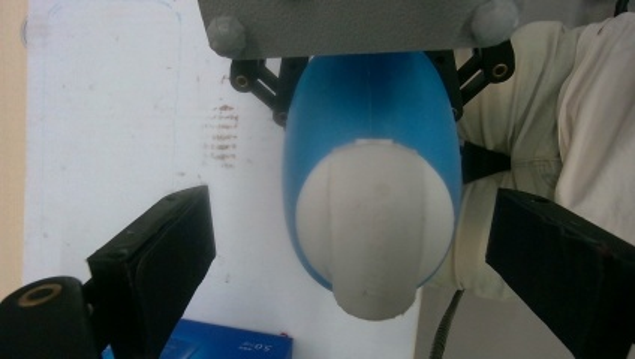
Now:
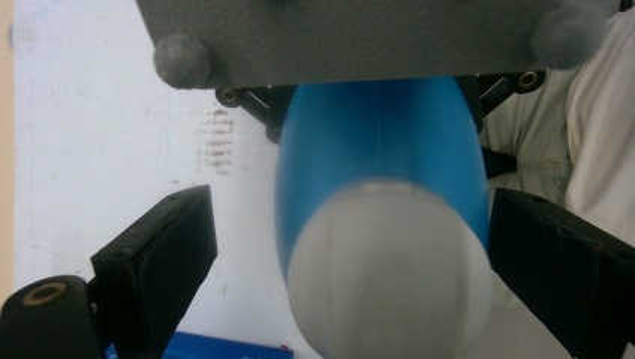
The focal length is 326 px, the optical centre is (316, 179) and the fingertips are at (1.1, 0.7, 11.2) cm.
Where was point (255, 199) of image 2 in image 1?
[258, 192]
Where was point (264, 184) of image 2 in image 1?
[267, 177]
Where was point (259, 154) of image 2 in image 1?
[263, 149]
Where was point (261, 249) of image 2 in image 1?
[263, 239]
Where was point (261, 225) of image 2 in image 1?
[263, 216]
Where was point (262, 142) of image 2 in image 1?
[266, 137]
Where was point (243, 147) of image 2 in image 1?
[247, 141]
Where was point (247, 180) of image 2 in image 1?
[251, 173]
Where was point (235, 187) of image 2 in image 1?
[240, 180]
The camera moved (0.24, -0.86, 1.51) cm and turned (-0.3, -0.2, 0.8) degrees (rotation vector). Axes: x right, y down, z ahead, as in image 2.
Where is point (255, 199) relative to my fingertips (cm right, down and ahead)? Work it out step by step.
In image 1: (258, 192)
Lens distortion: small
Corrected for the turn = (258, 192) rotated by (0.3, 0.2, -0.8) degrees = (259, 191)
Parallax in y = 191 − 199 = -8 px, too small to triangulate
Depth by eye ≈ 35.7 cm
Right of the camera = (x − centre x) × depth / focal length = (255 − 316) × 35.7 / 326 = -6.7 cm
Down from the camera = (y − centre y) × depth / focal length = (199 − 179) × 35.7 / 326 = 2.2 cm
From the fingertips = (right, down, depth) − fingertips = (-6.7, 2.2, 35.7) − (1.1, 0.7, 11.2) = (-7.8, 1.5, 24.5) cm
Between the fingers? no
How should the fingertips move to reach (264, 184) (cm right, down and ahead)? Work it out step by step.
In image 1: (267, 177)
Lens distortion: small
Corrected for the turn = (267, 177) rotated by (0.3, 0.2, -0.8) degrees = (268, 176)
Parallax in y = 176 − 184 = -8 px, too small to triangulate
Depth by eye ≈ 35.4 cm
Right of the camera = (x − centre x) × depth / focal length = (264 − 316) × 35.4 / 326 = -5.6 cm
Down from the camera = (y − centre y) × depth / focal length = (184 − 179) × 35.4 / 326 = 0.5 cm
From the fingertips = (right, down, depth) − fingertips = (-5.6, 0.5, 35.4) − (1.1, 0.7, 11.2) = (-6.7, -0.2, 24.2) cm
Between the fingers? no
